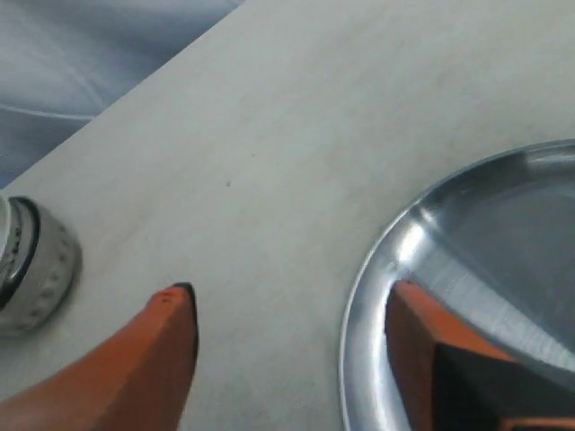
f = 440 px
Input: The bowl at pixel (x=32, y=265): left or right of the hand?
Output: left
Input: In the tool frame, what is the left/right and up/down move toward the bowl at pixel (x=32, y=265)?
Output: left 8.2 in; down 4.3 in
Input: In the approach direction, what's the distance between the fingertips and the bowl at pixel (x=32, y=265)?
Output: 8.6 in
